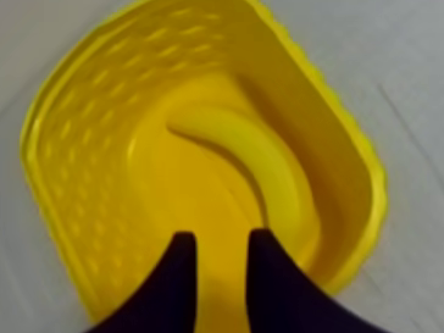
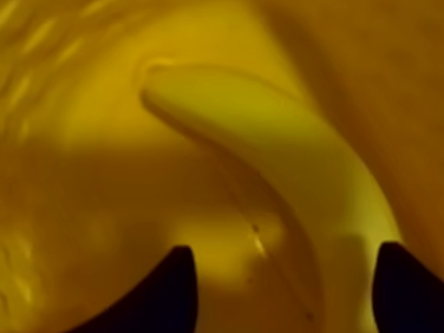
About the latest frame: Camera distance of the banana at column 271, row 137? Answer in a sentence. Seen from the camera, the banana at column 271, row 137 lies at a depth of 187 mm.
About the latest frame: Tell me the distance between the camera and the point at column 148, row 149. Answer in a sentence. In camera coordinates, the point at column 148, row 149 has a depth of 199 mm.
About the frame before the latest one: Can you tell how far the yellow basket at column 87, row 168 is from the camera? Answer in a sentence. The yellow basket at column 87, row 168 lies at roughly 357 mm from the camera.
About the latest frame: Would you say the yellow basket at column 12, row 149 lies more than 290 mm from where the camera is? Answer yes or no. no
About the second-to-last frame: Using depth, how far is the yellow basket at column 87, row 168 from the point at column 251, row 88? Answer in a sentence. The distance from the yellow basket at column 87, row 168 to the point at column 251, row 88 is 145 mm.
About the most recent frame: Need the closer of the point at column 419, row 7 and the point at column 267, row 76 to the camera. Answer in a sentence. Of the point at column 419, row 7 and the point at column 267, row 76, the one in front from the camera's view is the point at column 419, row 7.
